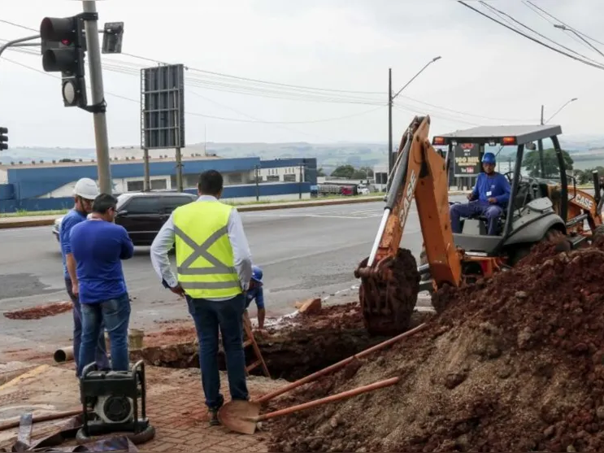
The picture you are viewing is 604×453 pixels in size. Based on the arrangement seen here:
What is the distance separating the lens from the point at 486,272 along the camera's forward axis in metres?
10.3

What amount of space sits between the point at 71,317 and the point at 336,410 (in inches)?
279

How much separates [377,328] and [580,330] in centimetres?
257

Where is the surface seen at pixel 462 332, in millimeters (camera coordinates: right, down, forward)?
(1231, 808, 6246)

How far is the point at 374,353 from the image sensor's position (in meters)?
7.01

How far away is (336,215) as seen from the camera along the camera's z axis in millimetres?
32457

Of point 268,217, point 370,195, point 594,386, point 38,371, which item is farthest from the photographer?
point 370,195

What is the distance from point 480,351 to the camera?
231 inches

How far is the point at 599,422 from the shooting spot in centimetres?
487

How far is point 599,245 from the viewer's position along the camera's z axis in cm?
835

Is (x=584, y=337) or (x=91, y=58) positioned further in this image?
(x=91, y=58)

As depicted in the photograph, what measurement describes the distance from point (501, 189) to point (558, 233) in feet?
3.63

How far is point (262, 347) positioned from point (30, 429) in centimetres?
328

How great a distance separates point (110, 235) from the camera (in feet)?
22.4

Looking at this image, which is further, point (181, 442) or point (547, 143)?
point (547, 143)

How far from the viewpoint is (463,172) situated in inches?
441

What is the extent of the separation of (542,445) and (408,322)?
3081 millimetres

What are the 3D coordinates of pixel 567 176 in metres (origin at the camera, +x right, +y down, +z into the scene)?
(3.78, -0.71, 11.64)

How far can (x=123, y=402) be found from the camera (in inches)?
230

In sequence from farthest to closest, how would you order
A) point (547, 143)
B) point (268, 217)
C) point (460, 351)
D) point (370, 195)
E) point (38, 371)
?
1. point (370, 195)
2. point (268, 217)
3. point (547, 143)
4. point (38, 371)
5. point (460, 351)

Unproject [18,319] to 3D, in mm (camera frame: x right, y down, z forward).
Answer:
(-4195, 1371, 12144)

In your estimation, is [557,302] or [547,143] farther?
[547,143]

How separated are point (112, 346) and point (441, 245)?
3799mm
